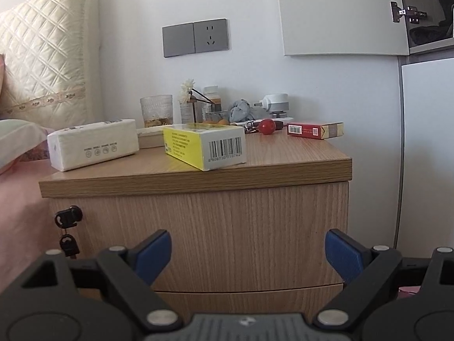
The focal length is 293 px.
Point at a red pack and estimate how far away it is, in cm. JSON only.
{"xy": [314, 129], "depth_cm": 43.2}
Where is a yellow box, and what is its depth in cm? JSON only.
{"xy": [204, 146], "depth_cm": 28.9}
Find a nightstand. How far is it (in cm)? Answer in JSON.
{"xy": [204, 218], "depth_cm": 32.6}
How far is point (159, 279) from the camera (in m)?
0.348
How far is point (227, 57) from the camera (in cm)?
70.9
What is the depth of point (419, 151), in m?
0.658
